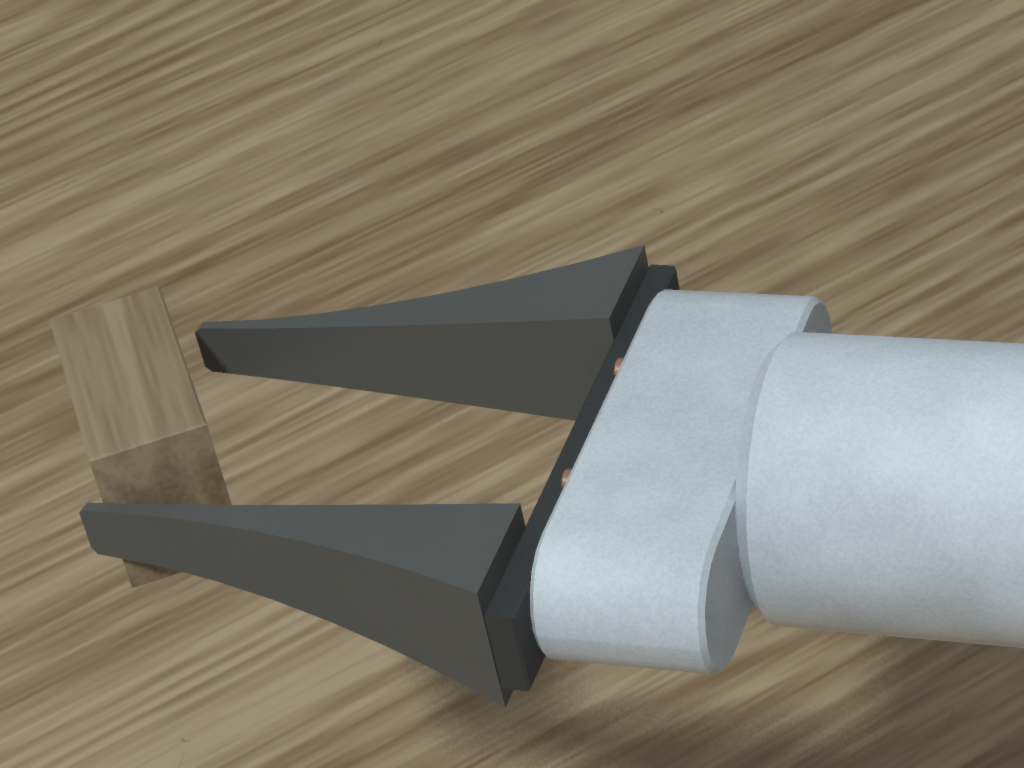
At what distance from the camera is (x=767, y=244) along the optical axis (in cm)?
92.6

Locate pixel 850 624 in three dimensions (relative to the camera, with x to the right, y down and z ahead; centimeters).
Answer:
(6.2, 4.4, 55.0)

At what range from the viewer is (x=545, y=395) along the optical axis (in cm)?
61.2

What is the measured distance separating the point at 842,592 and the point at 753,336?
63 millimetres

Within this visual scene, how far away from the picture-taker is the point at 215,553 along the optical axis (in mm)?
579

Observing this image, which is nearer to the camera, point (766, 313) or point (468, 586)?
point (468, 586)

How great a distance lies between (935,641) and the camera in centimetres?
83.6

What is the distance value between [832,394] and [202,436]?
0.127m

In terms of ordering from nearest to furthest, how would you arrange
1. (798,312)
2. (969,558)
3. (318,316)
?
(969,558) → (798,312) → (318,316)

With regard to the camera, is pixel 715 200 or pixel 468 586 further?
pixel 715 200

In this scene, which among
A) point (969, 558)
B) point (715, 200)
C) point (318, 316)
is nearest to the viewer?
point (969, 558)

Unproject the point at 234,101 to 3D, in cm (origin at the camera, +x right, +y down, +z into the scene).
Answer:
(-8.9, -9.1, 96.4)

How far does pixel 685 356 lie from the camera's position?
0.580 metres

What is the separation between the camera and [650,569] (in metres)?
0.534

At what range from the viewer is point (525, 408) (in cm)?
61.6

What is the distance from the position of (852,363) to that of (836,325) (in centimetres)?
36.3

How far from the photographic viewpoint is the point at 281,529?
1.859 feet

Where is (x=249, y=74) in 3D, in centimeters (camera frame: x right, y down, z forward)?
(-8.5, -10.0, 97.1)

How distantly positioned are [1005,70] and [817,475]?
46.4 cm

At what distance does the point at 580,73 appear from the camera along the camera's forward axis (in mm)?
971

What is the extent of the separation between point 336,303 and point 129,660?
0.139 m

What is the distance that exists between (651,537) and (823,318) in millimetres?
79

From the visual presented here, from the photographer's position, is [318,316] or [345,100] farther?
[345,100]
